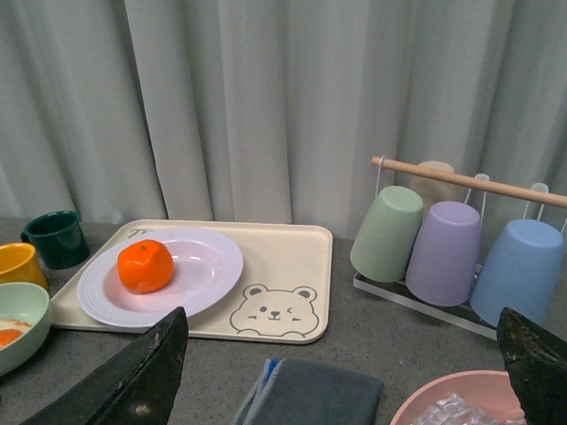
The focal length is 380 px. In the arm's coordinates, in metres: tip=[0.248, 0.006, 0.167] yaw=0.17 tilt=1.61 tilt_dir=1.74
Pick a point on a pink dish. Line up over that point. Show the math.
Pink dish: pixel (446, 423)
Spot straight below the gripper: below the image
Gap right in the image ≈ 0.096 m
Gap up in the image ≈ 0.112 m
Image right, in the arm's axes = (cos(yaw), sin(yaw)) = (cos(0.17), sin(0.17)) = (0.986, 0.169)
Image up, in the arm's axes = (-sin(yaw), cos(yaw)) = (-0.169, 0.986)
Move = gap right × image right + gap up × image up = 0.096 × (0.986, 0.169) + 0.112 × (-0.169, 0.986) = (0.076, 0.127) m
Goal = tip + move = (0.248, 0.006) + (0.076, 0.127) = (0.324, 0.133) m
Distance to move = √(0.076² + 0.127²) = 0.148 m
Lined up already (within 0.02 m)? 0.148 ≥ 0.02, so no
